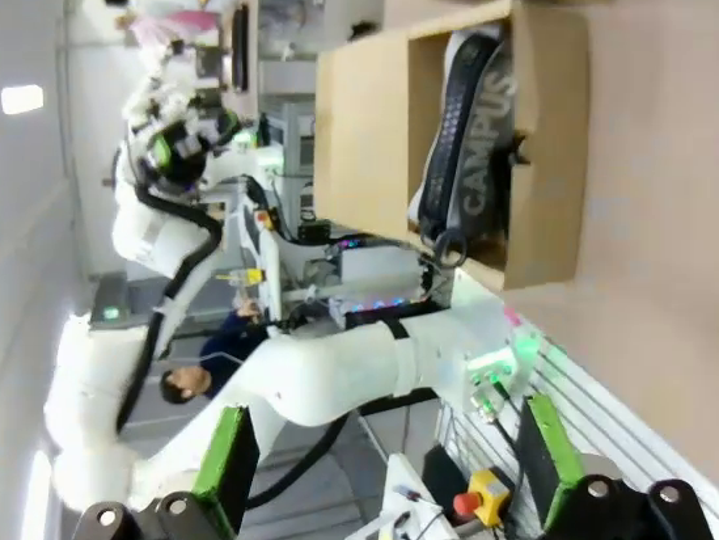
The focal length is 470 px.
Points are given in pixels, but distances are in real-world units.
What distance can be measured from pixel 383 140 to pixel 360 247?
1656 mm

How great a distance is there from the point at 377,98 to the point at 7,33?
390.6cm

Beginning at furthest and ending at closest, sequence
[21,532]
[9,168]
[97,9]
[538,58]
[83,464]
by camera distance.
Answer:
1. [97,9]
2. [9,168]
3. [21,532]
4. [83,464]
5. [538,58]

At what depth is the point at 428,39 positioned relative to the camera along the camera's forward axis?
48.6cm

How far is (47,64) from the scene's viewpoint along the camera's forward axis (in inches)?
147.48

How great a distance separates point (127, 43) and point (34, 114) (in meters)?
1.557

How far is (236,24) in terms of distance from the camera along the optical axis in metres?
1.956

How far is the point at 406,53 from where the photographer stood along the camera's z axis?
1.602 ft

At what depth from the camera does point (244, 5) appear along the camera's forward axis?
1809 millimetres

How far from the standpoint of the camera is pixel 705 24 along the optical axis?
0.802 feet

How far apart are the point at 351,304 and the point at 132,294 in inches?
151.01

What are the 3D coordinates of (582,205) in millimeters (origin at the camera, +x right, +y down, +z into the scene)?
(201, -60, 400)

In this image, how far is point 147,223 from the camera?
693 millimetres

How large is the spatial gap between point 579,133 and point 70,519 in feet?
11.435

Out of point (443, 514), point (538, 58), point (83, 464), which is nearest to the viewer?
point (538, 58)

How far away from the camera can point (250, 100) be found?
1.922 m

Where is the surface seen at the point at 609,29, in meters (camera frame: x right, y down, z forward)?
(0.209, -0.204, 0.329)

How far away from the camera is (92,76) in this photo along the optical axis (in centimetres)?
445.2

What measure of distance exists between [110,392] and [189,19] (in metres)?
3.497

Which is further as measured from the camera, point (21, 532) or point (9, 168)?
point (9, 168)

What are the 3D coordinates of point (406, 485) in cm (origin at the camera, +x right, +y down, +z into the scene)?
(9.8, 44.4, 91.8)

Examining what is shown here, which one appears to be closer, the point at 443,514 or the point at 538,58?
the point at 538,58

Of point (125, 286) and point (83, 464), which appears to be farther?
point (125, 286)
